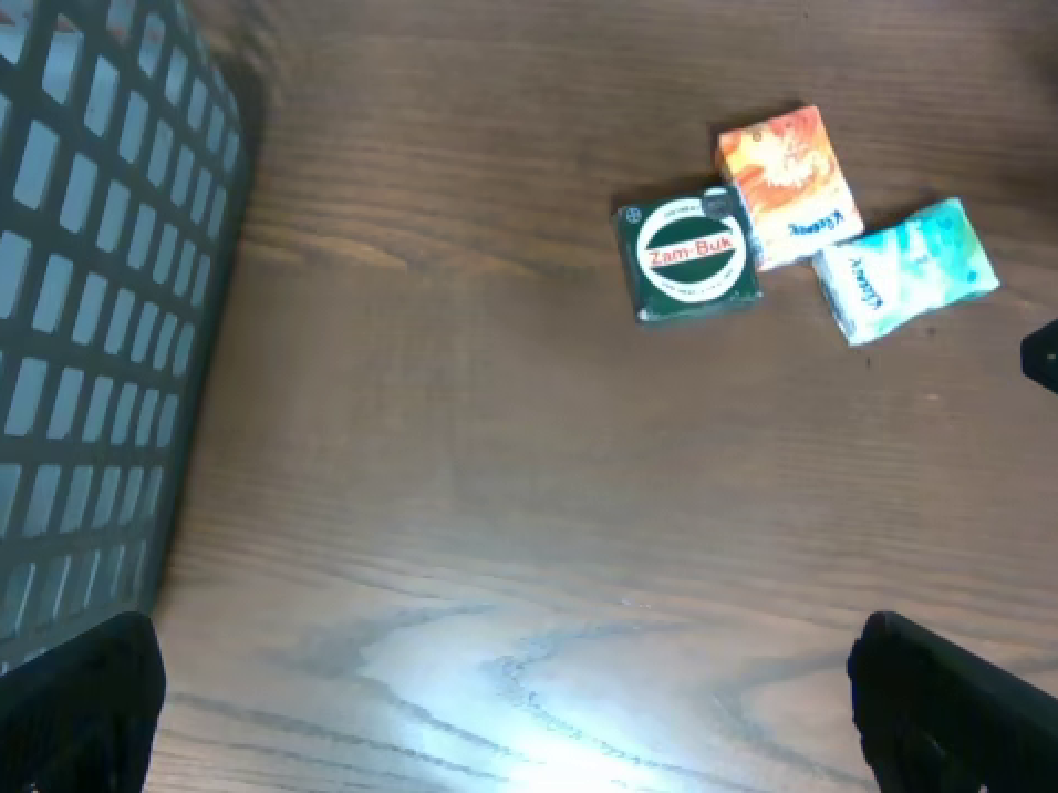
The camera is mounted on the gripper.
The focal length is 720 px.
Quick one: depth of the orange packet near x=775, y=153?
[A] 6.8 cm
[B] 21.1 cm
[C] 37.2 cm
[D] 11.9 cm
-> C
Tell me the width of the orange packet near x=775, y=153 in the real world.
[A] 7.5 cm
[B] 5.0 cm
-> B
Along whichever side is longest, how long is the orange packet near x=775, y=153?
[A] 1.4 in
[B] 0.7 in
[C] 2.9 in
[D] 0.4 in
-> C
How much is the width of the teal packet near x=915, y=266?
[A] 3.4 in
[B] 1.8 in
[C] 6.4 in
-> B
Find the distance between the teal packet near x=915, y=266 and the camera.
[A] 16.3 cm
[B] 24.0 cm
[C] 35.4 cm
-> C
